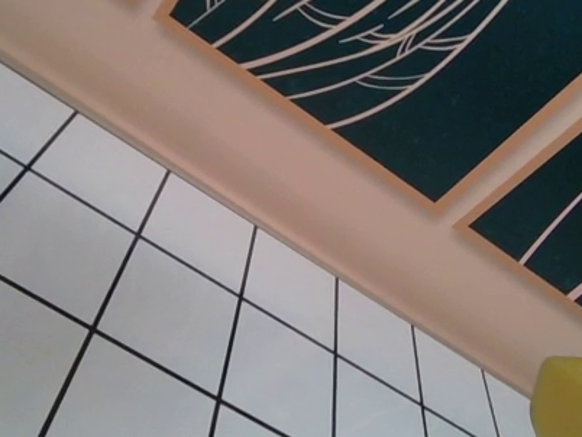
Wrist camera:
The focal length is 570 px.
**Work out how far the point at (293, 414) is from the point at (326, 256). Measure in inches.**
7.9 inches

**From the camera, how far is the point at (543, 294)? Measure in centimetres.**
62.8 centimetres

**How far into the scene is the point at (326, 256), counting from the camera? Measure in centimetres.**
60.5 centimetres

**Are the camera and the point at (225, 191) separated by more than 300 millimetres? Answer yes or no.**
yes

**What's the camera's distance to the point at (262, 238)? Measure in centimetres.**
55.5 centimetres

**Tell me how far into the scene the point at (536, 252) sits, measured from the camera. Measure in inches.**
23.5 inches

